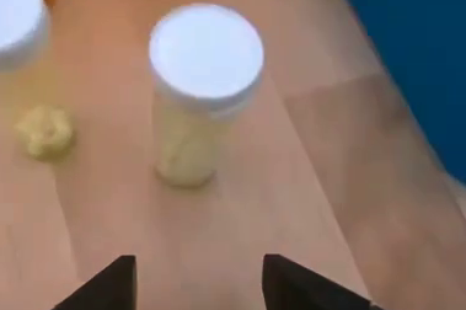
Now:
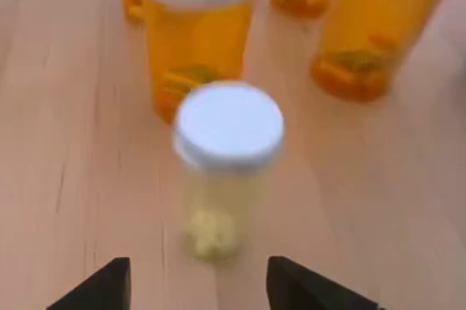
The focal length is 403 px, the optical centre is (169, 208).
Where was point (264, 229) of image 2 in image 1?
[97, 118]
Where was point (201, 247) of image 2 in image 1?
[32, 149]
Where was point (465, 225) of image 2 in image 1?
[282, 81]
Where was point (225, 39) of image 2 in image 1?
out of view
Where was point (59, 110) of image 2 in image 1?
out of view
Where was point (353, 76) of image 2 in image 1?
out of view
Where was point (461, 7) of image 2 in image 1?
out of view
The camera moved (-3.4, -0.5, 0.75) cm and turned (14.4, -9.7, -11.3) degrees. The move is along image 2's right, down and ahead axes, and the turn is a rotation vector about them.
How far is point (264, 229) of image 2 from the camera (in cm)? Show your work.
Same point in image 1: (97, 118)
Lens distortion: small
Corrected for the turn = (97, 118) rotated by (-14.4, 9.7, 11.3) degrees = (175, 216)
Disparity in x = 175 - 264 = -89 px
Pixels from centre = 175 - 169 = 6 px
Depth = (focal length * move right - pixels from centre * move ahead) / disparity = (403 * (-3.4) - 6 * 0.75) / (-89) = (-1370.2 - 4.5) / (-89) = -1374.7 / (-89) = 15.4 cm
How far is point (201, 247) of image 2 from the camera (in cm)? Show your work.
Same point in image 1: (32, 149)
Lens distortion: small
Corrected for the turn = (32, 149) rotated by (-14.4, 9.7, 11.3) degrees = (109, 233)
Disparity in x = 109 - 201 = -92 px
Pixels from centre = 109 - 169 = -60 px
Depth = (focal length * move right - pixels from centre * move ahead) / disparity = (403 * (-3.4) - (-60) * 0.75) / (-92) = (-1370.2 - (-45)) / (-92) = -1325.2 / (-92) = 14.4 cm
